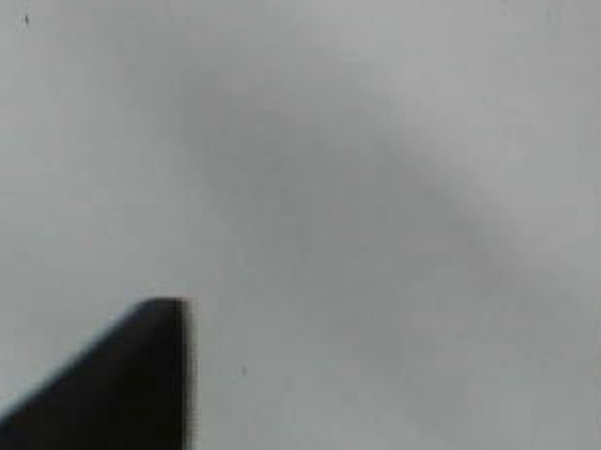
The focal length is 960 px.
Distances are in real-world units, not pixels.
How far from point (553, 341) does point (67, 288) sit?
15.5 cm

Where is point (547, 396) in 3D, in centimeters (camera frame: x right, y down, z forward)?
(8.0, 5.6, 31.7)

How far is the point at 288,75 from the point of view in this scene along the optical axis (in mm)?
324

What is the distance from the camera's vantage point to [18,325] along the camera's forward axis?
0.31 metres

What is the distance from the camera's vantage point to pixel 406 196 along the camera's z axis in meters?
0.32

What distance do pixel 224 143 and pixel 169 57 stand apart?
34 mm

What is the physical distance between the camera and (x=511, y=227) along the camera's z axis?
32.3cm

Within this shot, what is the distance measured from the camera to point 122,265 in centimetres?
31.0

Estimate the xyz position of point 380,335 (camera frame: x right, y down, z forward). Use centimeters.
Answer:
(2.6, 3.5, 31.4)

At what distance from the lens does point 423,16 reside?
1.088ft

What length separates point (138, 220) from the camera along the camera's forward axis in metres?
0.31

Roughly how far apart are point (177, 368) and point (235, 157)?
0.661 feet

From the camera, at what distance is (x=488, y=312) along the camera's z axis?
319 mm

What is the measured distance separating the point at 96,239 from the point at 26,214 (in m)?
0.02

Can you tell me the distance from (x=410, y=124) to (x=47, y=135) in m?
0.12

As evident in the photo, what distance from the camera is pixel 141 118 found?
1.039ft

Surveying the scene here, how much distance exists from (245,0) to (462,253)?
0.11 metres

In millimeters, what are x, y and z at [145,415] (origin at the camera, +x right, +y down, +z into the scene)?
(-16, 20, 108)
